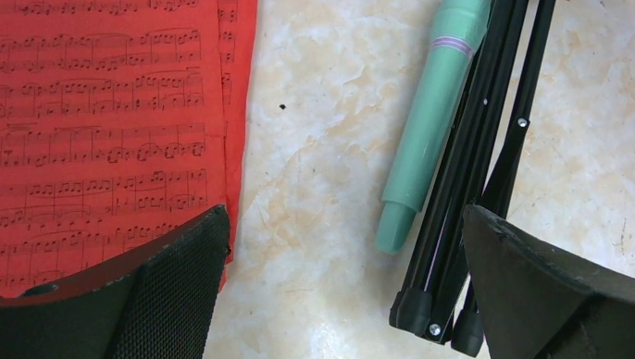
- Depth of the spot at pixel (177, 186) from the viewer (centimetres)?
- 30.6 cm from the camera.
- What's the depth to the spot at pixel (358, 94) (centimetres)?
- Roughly 33.4 cm.
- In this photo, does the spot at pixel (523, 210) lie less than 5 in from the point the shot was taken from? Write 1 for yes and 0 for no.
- 0
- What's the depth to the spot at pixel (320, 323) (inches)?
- Close to 11.8 in.
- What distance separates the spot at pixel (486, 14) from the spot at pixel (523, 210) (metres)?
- Best guess: 0.165 m.
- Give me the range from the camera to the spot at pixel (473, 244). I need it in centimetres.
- Maybe 13.3 cm.
